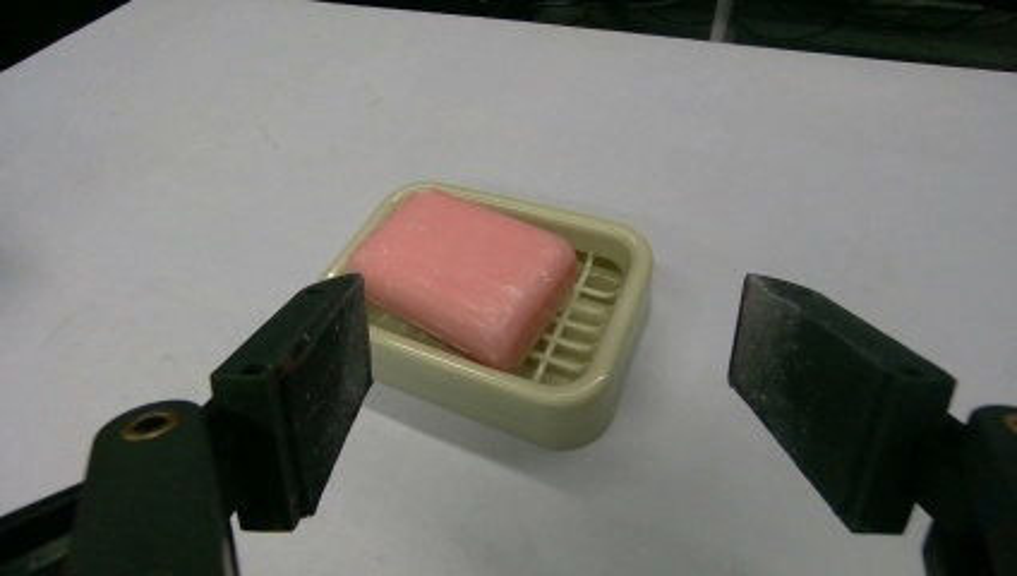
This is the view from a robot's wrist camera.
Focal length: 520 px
(1) If the soap dish at pixel <548, 402> had to go to where the pink soap bar at pixel <464, 270> is, what would the move be in the camera's left/right, up/down and forward/back directions? Answer in cm. Positive means left and down and forward. Return JSON.
Solution: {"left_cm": 2.8, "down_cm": -4.3, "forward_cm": 2.0}
(2) Can you tell me if the pink soap bar is narrow enough for a gripper that opens to 9 centimetres? Return JSON.
Solution: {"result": true}
